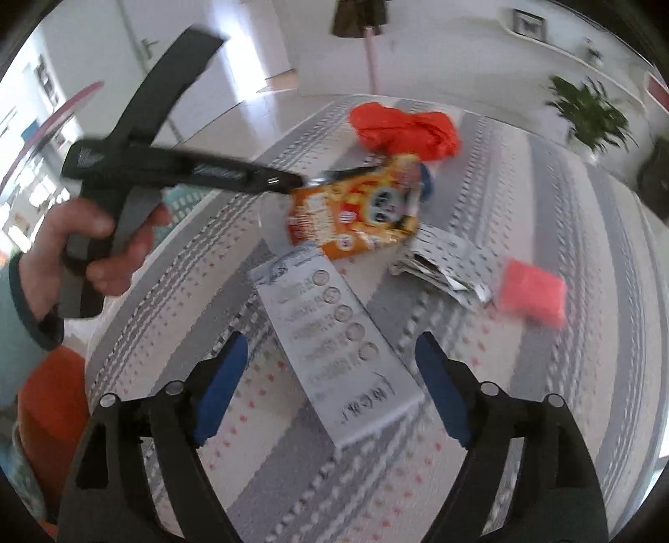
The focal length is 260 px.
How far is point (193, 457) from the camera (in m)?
0.046
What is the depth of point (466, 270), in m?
0.192
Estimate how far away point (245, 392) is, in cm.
16.7
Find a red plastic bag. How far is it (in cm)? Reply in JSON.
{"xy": [389, 130], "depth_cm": 26.7}
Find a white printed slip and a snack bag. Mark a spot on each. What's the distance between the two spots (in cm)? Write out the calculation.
White printed slip: at (358, 387), depth ≈ 12.6 cm
Snack bag: at (370, 210), depth ≈ 19.2 cm
Difference across the image ≈ 10.9 cm
Depth difference = 19.2 − 12.6 = 6.6 cm
Total distance = √(difference across the image² + depth difference²) = √(10.9² + 6.6²) = 12.7 cm
